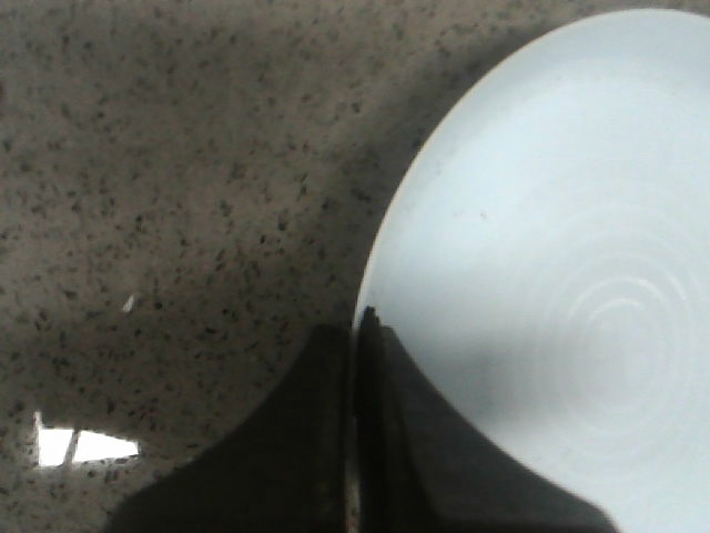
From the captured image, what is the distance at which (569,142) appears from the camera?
0.17m

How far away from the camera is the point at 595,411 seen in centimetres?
17.1

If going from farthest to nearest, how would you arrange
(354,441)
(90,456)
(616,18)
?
(616,18)
(90,456)
(354,441)

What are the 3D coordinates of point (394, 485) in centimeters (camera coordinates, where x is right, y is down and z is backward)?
(0.5, 3.2, -7.3)

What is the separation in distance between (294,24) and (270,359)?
94mm

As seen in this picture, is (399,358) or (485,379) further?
(485,379)

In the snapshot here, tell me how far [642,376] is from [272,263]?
123 mm

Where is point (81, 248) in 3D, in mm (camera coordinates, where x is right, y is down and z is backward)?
(-70, 2, -140)

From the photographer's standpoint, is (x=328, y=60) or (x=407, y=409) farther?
(x=328, y=60)

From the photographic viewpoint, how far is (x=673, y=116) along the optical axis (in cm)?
17.3

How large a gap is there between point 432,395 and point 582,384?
0.330 ft

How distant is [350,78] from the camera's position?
15.9cm

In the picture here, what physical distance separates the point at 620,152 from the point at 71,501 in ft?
0.60

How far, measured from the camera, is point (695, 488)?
6.83 inches

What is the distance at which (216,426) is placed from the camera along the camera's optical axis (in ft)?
0.48

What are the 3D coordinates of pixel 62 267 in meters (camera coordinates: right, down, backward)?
(-0.074, 0.006, -0.139)

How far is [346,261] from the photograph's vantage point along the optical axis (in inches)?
6.17

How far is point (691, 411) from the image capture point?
7.01 inches

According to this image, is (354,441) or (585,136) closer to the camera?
(354,441)

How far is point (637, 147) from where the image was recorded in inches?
6.77

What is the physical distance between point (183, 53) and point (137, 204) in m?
0.04

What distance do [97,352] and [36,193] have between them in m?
0.04

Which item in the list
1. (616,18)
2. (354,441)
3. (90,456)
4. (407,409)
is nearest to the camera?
(407,409)
